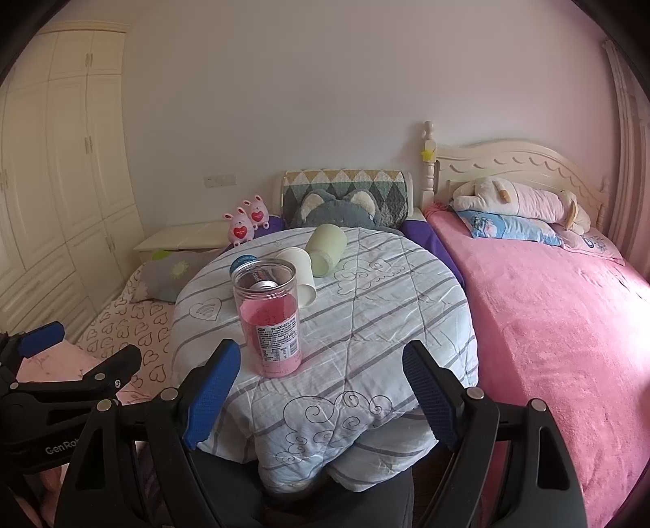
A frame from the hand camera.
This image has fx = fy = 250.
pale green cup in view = Yes
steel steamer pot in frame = No
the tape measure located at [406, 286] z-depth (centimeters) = Not in this picture
